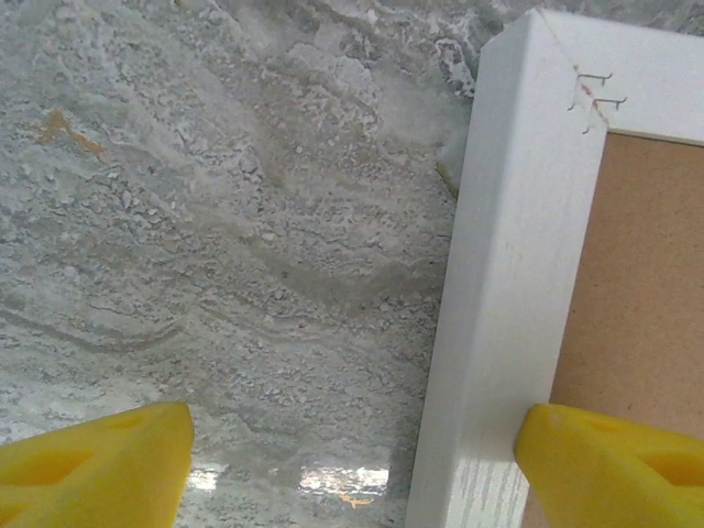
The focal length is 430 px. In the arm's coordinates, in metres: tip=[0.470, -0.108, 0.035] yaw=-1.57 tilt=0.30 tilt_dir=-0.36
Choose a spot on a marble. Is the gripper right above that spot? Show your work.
Marble: at (231, 171)
Spot straight below the gripper: (355, 388)
Gap right in the picture ≈ -0.028 m
Gap up in the picture ≈ 0.055 m
Picture right, in the arm's axes = (cos(yaw), sin(yaw)) = (cos(-1.57), sin(-1.57)) = (0.001, -1.000)
Picture up, in the arm's axes = (-sin(yaw), cos(yaw)) = (1.000, 0.001)
Move = gap right × picture right + gap up × picture up = -0.028 × (0.001, -1.000) + 0.055 × (1.000, 0.001) = (0.055, 0.028) m
New position = tip + move = (0.470, -0.108) + (0.055, 0.028) = (0.525, -0.080) m
Distance to move = √(0.055² + 0.028²) = 0.062 m
Lined up (within 0.02 m)? 0.062 ≥ 0.02, so no
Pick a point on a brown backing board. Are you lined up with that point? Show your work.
Brown backing board: at (631, 356)
Spot straight below the gripper: (355, 388)
Gap right in the picture ≈ 0.062 m
Gap up in the picture ≈ 0.012 m
Picture right, in the arm's axes = (cos(yaw), sin(yaw)) = (cos(-1.57), sin(-1.57)) = (0.001, -1.000)
Picture up, in the arm's axes = (-sin(yaw), cos(yaw)) = (1.000, 0.001)
Move = gap right × picture right + gap up × picture up = 0.062 × (0.001, -1.000) + 0.012 × (1.000, 0.001) = (0.012, -0.062) m
New position = tip + move = (0.470, -0.108) + (0.012, -0.062) = (0.482, -0.170) m
Distance to move = √(0.012² + (-0.062)²) = 0.063 m
Lined up (within 0.02 m)? 0.063 ≥ 0.02, so no
